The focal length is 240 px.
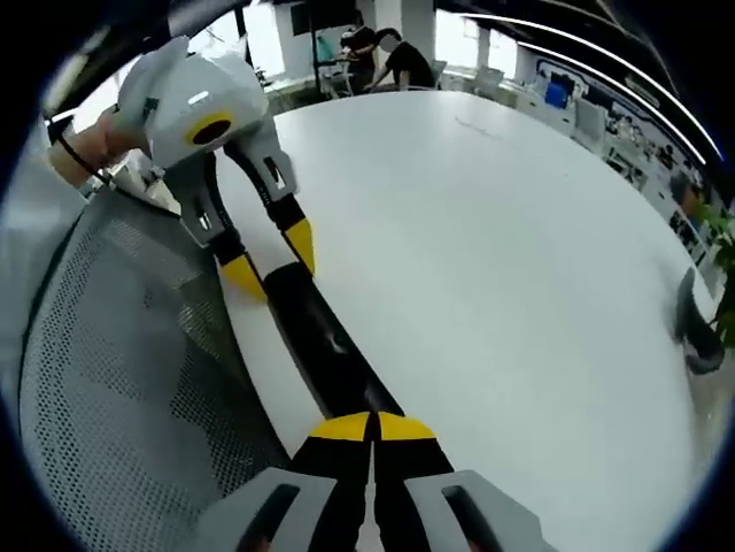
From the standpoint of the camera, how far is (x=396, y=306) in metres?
0.183

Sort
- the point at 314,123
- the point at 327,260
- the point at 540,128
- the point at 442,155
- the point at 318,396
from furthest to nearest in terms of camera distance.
the point at 540,128, the point at 314,123, the point at 442,155, the point at 327,260, the point at 318,396

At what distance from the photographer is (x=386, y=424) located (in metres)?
0.089

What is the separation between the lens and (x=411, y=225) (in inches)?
9.16

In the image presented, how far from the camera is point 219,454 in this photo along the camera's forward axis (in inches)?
4.40

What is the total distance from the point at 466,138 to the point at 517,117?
1.603ft

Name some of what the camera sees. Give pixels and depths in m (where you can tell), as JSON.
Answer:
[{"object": "remote", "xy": [327, 339], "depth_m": 0.161}, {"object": "chair", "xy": [126, 380]}, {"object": "table", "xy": [494, 253], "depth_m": 0.209}]

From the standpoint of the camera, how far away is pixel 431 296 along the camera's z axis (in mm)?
187

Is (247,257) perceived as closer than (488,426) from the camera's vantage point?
No

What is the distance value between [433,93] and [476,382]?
102.8cm

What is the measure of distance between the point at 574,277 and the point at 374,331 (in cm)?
22.0

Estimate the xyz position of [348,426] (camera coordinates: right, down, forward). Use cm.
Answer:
(-0.8, 5.4, 8.9)

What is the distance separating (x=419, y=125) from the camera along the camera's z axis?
0.417 metres

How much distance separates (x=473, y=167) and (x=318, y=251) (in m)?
0.269

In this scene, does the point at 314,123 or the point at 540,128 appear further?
the point at 540,128

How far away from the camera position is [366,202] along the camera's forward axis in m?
0.257

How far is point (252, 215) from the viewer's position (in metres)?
0.260

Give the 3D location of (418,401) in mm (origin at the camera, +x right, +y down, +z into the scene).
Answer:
(32, 70, 143)
